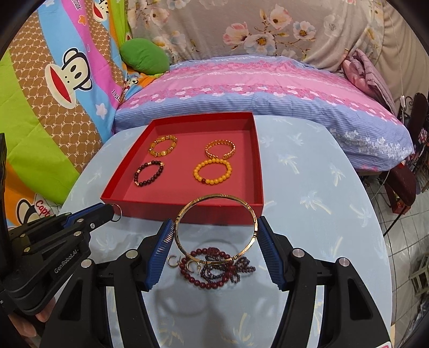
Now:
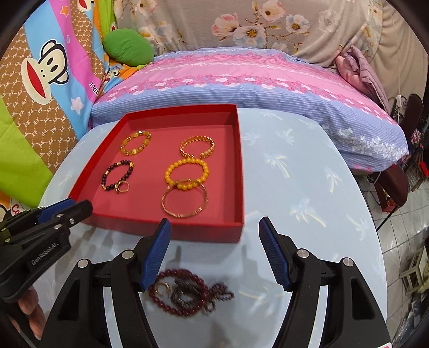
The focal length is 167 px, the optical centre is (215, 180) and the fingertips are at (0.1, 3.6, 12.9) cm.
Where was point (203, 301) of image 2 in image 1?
[229, 273]
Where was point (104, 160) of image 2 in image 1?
[135, 160]
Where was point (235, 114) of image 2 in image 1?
[252, 121]
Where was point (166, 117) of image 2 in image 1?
[190, 123]
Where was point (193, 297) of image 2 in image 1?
[220, 271]
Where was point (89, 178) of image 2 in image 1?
[122, 176]
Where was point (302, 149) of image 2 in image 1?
[310, 150]
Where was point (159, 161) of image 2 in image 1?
[186, 161]
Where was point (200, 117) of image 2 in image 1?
[221, 123]
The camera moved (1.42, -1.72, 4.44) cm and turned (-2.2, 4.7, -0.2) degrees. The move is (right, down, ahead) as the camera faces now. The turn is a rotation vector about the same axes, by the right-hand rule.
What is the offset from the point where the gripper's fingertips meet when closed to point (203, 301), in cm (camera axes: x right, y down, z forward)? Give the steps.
Same point in image 1: (229, 273)
Lens distortion: too large to triangulate
Depth ≈ 12.8 cm
Right of the camera ≈ -1.2 cm
Down from the camera ≈ 11.6 cm
From the fingertips = (right, down, depth) - fingertips = (-1.2, 11.6, 12.8) - (0.1, 3.6, 12.9) = (-1.3, 8.0, -0.1) cm
Between the fingers? no
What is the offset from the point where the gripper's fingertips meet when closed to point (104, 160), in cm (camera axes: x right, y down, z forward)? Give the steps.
Same point in image 1: (135, 160)
Lens distortion: too large to triangulate
Depth ≈ 25.3 cm
Right of the camera ≈ -20.2 cm
Down from the camera ≈ -3.6 cm
From the fingertips = (right, down, depth) - fingertips = (-20.2, -3.6, 25.3) - (0.1, 3.6, 12.9) = (-20.3, -7.2, 12.4) cm
Between the fingers? no
